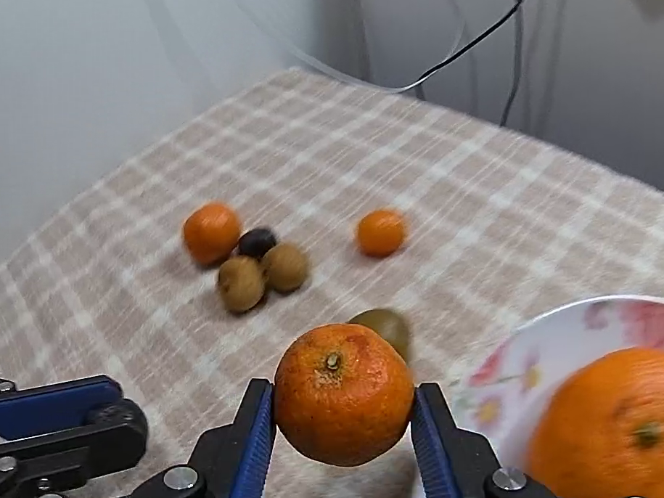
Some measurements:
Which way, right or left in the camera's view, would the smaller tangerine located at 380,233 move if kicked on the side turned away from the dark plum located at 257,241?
left
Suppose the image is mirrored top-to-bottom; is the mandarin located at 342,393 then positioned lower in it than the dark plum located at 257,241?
no
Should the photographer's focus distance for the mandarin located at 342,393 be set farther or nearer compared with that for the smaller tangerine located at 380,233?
nearer
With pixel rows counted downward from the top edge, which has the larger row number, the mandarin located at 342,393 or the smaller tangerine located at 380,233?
the mandarin
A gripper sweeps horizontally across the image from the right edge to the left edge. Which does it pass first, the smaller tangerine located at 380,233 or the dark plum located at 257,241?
the smaller tangerine
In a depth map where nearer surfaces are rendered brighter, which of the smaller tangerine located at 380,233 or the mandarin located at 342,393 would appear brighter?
the mandarin
